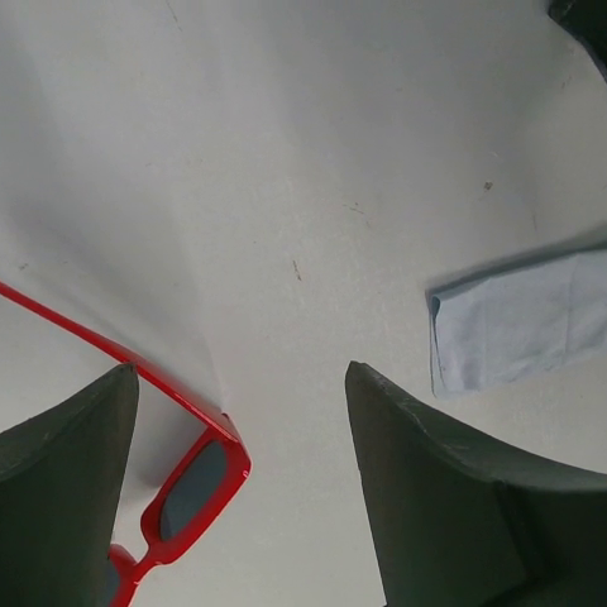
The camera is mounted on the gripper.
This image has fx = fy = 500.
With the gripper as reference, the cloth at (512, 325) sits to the right.
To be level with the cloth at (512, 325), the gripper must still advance 3.2 in.
